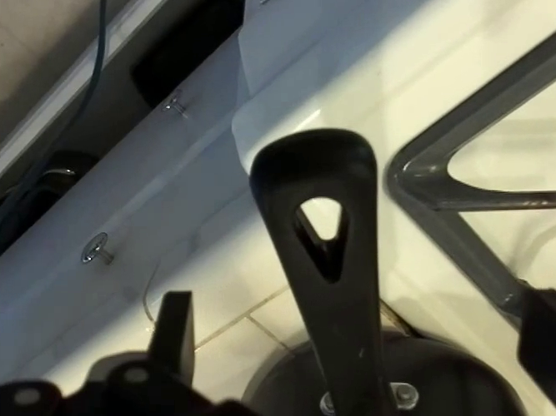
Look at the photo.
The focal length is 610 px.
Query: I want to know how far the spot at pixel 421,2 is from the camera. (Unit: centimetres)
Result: approximately 25.9 centimetres
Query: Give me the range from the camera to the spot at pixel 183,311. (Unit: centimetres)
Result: approximately 14.0 centimetres
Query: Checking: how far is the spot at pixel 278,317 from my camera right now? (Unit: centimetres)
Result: approximately 34.9 centimetres
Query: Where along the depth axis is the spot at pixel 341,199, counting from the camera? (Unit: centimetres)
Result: approximately 16.9 centimetres
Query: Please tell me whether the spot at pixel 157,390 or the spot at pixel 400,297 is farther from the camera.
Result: the spot at pixel 400,297
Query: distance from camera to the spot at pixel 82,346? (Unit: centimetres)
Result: approximately 37.5 centimetres
